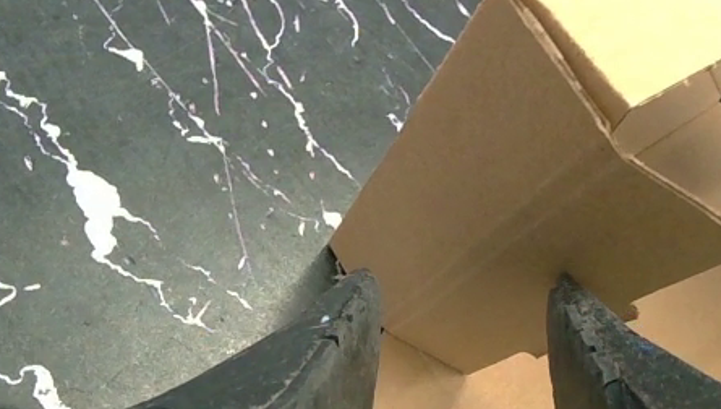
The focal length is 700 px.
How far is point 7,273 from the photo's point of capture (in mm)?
200

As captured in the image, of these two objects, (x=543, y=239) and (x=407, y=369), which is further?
(x=407, y=369)

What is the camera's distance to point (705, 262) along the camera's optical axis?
0.128 meters

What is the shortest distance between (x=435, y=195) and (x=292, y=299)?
79mm

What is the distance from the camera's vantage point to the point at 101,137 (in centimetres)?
22.2

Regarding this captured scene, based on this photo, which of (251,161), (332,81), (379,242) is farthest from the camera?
(332,81)

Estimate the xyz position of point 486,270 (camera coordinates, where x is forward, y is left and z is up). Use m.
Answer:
(0.153, -0.028, -0.015)

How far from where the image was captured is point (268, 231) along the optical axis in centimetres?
22.3

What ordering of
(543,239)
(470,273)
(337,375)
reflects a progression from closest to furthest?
(337,375), (543,239), (470,273)

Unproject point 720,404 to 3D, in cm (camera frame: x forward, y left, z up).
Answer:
(7.4, -4.1, -2.3)

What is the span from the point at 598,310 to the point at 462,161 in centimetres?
4.1

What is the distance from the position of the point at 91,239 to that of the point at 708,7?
0.558ft

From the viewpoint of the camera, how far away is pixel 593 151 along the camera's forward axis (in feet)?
0.359

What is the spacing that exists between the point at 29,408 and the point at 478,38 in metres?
0.145

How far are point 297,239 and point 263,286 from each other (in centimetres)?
1.9

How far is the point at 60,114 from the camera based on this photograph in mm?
222

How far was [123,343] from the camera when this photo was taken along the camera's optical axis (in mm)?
199

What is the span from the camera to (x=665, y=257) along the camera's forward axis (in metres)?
0.129

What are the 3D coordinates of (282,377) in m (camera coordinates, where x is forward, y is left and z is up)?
(0.091, 0.010, -0.022)

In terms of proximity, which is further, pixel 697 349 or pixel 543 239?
pixel 697 349

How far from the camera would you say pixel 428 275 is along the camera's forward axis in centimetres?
17.0

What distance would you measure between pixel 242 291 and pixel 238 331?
0.012m
